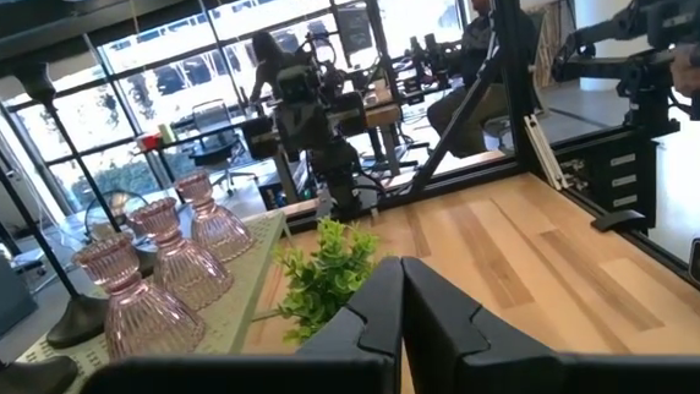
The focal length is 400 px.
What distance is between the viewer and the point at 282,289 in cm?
64.3

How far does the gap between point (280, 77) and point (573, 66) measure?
65.9 centimetres

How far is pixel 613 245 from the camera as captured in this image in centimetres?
49.5

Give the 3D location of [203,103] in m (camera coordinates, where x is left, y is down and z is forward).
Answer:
(1.608, -1.031, 4.461)

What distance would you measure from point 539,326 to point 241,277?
1.030 feet

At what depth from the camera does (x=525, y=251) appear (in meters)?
0.545

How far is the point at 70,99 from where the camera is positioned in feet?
14.681

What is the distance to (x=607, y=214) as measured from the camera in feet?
1.845

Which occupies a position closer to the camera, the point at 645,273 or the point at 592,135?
the point at 645,273

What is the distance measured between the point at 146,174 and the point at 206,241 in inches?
191.06

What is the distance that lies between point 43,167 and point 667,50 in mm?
5700

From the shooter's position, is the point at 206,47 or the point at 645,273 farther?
the point at 206,47

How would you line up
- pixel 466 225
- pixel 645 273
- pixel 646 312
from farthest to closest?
pixel 466 225
pixel 645 273
pixel 646 312

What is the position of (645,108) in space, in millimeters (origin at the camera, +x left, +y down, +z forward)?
(-597, -179, 773)

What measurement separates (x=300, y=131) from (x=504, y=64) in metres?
0.422

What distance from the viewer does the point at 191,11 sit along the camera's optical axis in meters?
4.089

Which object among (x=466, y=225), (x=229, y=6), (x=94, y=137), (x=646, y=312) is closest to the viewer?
(x=646, y=312)

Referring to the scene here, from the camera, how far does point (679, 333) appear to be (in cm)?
34.5

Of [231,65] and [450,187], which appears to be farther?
[231,65]

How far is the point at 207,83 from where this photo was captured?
14.414 feet

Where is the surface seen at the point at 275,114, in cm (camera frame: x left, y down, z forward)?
(11.1, -12.4, 60.8)

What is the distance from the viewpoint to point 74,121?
179.14 inches

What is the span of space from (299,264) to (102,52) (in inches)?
196.17
